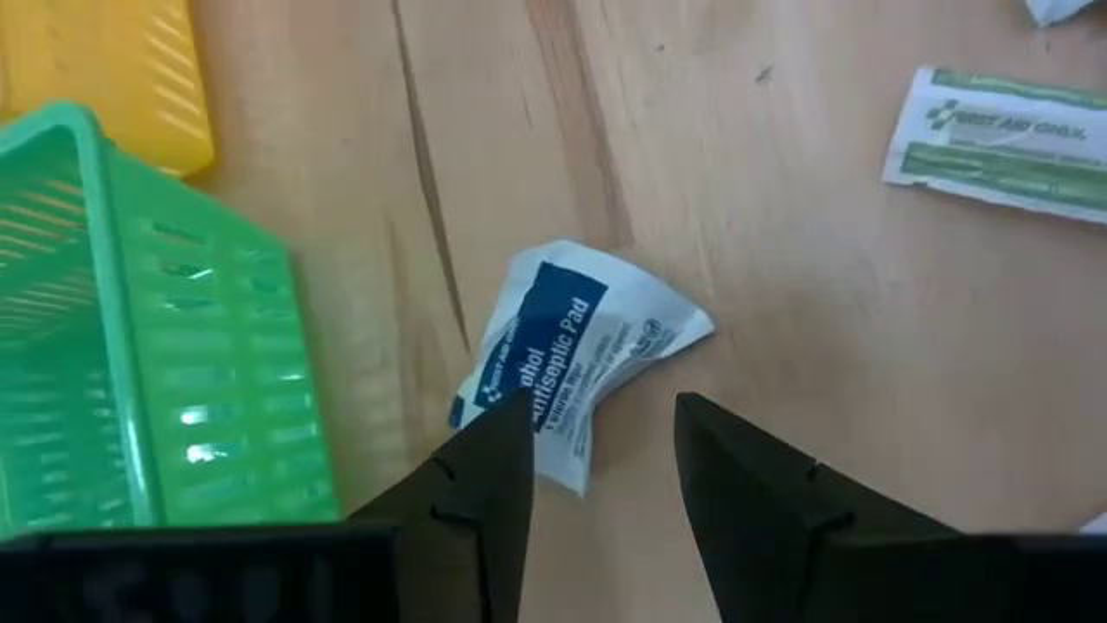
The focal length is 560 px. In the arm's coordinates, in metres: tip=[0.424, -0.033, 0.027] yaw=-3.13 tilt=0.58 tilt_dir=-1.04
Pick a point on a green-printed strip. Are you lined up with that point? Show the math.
Green-printed strip: pixel (995, 122)
Where the gripper would land: (622, 412)
Error right in the image ≈ 0.071 m
Error up in the image ≈ 0.051 m
Image right, in the arm's axes = (cos(yaw), sin(yaw)) = (cos(-3.13), sin(-3.13)) = (-1.000, -0.012)
Image up, in the arm's axes = (-sin(yaw), cos(yaw)) = (0.012, -1.000)
Move = error right · image right + error up · image up = 0.071 · (-1.000, -0.012) + 0.051 · (0.012, -1.000) = (-0.070, -0.052) m
Goal = tip + move = (0.424, -0.033) + (-0.070, -0.052) = (0.354, -0.085) m
Length of the move = √((-0.070)² + (-0.052)²) = 0.087 m
Lined up (within 0.02 m)? 0.087 ≥ 0.02, so no
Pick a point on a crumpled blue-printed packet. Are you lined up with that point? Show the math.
Crumpled blue-printed packet: pixel (573, 359)
Where the gripper would land: (622, 412)
Error right in the image ≈ -0.010 m
Error up in the image ≈ 0.012 m
Image right, in the arm's axes = (cos(yaw), sin(yaw)) = (cos(-3.13), sin(-3.13)) = (-1.000, -0.012)
Image up, in the arm's axes = (-sin(yaw), cos(yaw)) = (0.012, -1.000)
Move = error right · image right + error up · image up = -0.010 · (-1.000, -0.012) + 0.012 · (0.012, -1.000) = (0.010, -0.012) m
Goal = tip + move = (0.424, -0.033) + (0.010, -0.012) = (0.434, -0.045) m
Length of the move = √(0.010² + (-0.012)²) = 0.016 m
Lined up (within 0.02 m)? 0.016 < 0.02, so yes
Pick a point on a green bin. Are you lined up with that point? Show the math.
Green bin: pixel (121, 346)
Where the gripper would land: (622, 412)
Error right in the image ≈ -0.068 m
Error up in the image ≈ 0.012 m
Image right, in the arm's axes = (cos(yaw), sin(yaw)) = (cos(-3.13), sin(-3.13)) = (-1.000, -0.012)
Image up, in the arm's axes = (-sin(yaw), cos(yaw)) = (0.012, -1.000)
Move = error right · image right + error up · image up = -0.068 · (-1.000, -0.012) + 0.012 · (0.012, -1.000) = (0.068, -0.011) m
Goal = tip + move = (0.424, -0.033) + (0.068, -0.011) = (0.492, -0.044) m
Length of the move = √(0.068² + (-0.011)²) = 0.069 m
Lined up (within 0.02 m)? 0.069 ≥ 0.02, so no
